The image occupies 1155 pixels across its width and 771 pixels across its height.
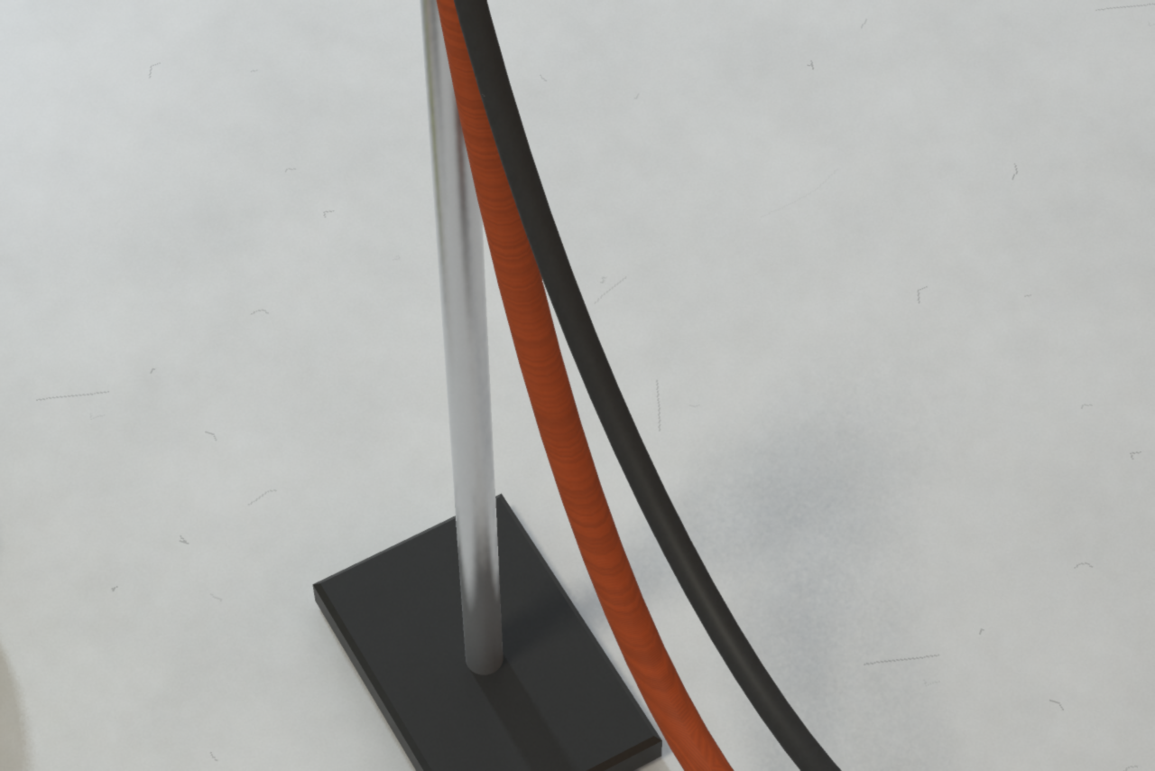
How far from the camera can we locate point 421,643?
94.1 cm

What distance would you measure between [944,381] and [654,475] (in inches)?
13.55

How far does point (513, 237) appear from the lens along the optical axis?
0.70 metres

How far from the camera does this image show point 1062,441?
39.43 inches

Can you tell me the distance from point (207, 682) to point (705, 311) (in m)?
0.22

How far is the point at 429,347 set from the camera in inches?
40.30

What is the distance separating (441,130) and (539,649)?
28.0cm

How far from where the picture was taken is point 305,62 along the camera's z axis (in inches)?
43.16

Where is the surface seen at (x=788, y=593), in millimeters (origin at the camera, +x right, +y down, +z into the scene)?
(70, 70, 968)

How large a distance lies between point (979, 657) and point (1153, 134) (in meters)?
0.23

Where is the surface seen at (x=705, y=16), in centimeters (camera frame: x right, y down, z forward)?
(4.9, -14.1, 110.9)

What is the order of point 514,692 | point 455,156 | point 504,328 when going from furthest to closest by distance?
point 504,328 → point 514,692 → point 455,156

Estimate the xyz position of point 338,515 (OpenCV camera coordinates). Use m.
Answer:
(-0.081, 0.044, 0.985)

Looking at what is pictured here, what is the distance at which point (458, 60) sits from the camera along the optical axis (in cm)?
66.8

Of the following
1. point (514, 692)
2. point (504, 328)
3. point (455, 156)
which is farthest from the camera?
point (504, 328)

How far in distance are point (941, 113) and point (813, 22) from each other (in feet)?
0.21

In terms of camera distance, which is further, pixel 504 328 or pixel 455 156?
pixel 504 328

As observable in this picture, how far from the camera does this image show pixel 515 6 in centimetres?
111.2

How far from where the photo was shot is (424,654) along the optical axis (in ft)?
3.08

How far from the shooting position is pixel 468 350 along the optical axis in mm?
781

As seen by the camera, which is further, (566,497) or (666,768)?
(666,768)
